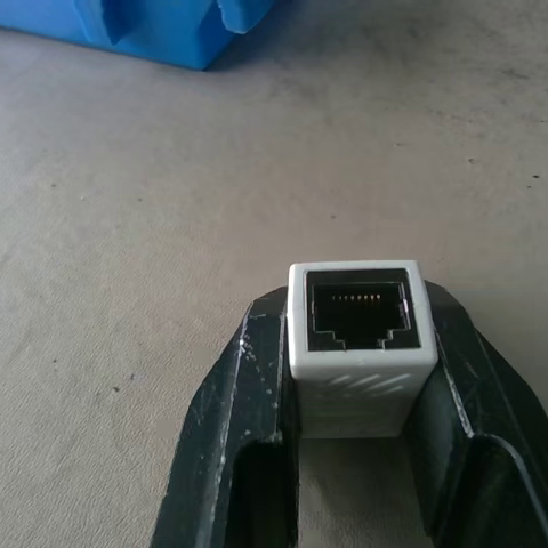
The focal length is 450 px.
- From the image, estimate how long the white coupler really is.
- Probably 0.031m.
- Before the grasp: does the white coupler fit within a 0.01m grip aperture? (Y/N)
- N
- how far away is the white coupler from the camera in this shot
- It's 0.065m away.
